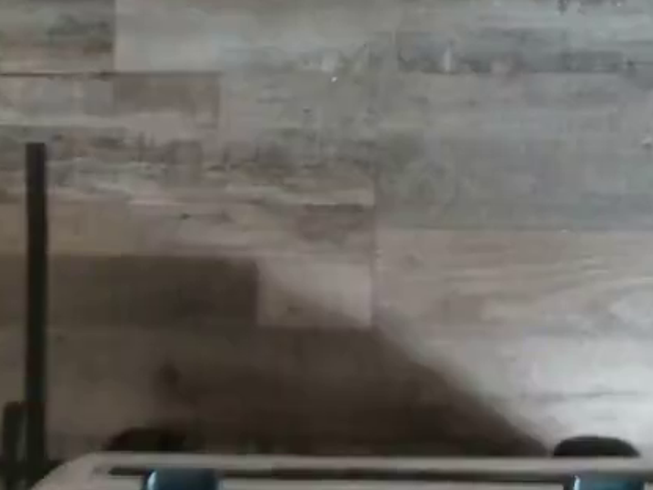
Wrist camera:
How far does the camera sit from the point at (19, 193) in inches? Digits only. 34.8
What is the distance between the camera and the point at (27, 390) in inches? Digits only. 35.0
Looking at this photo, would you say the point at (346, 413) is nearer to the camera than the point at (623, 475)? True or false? False
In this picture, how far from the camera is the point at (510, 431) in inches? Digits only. 34.8
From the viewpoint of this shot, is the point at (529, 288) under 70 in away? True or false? True
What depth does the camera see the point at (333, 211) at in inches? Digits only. 34.7
